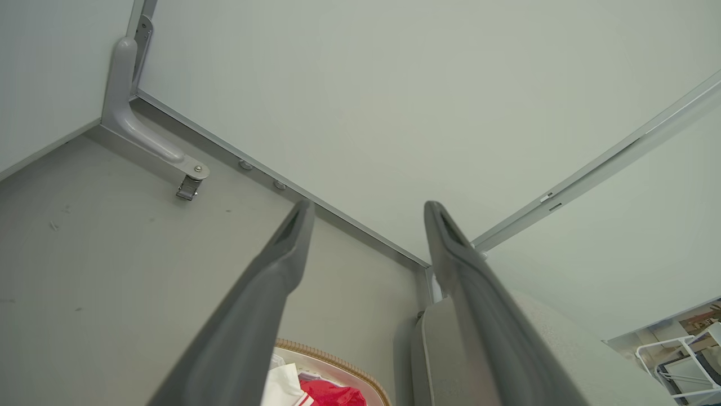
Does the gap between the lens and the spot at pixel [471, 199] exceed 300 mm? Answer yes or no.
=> Yes
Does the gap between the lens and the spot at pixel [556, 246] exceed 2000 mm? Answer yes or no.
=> No
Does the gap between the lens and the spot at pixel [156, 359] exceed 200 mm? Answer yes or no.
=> Yes
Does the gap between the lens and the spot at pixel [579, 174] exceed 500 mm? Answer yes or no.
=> Yes
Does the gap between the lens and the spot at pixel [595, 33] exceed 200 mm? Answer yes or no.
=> Yes
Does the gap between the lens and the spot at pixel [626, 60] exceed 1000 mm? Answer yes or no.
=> No
